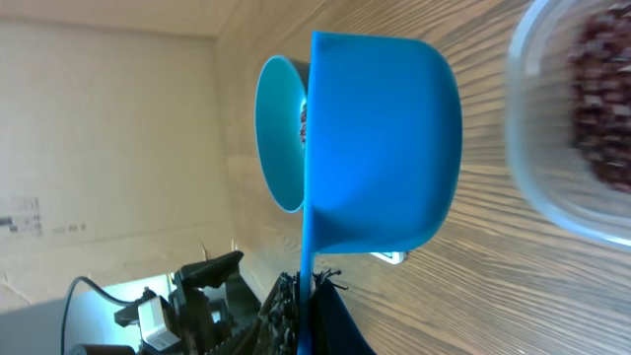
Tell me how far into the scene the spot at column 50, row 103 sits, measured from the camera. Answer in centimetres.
81.7 cm.
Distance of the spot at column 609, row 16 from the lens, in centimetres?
I'd say 13.8 cm.
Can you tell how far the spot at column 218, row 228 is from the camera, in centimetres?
It's roughly 111.5 cm from the lens.
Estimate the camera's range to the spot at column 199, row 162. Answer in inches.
I'd estimate 41.9 in.
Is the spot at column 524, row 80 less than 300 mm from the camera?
Yes
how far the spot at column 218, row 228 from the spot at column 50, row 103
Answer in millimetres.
It's about 589 mm.
